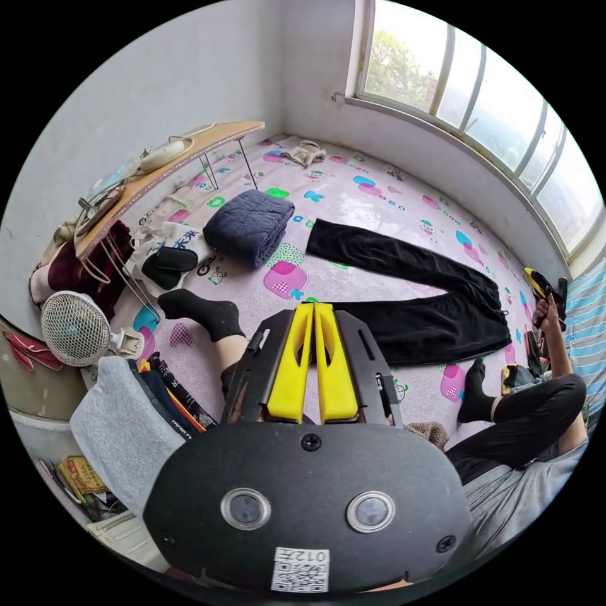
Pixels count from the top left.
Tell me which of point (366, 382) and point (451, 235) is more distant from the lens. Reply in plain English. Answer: Farther: point (451, 235)
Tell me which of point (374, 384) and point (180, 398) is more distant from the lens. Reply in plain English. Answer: Farther: point (180, 398)
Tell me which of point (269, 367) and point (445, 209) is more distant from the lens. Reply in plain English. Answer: Farther: point (445, 209)
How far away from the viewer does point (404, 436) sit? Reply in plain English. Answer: Estimated at 4.5cm.
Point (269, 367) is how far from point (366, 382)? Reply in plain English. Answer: roughly 4.4cm
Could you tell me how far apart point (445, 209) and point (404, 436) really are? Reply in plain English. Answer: Around 131.7cm.
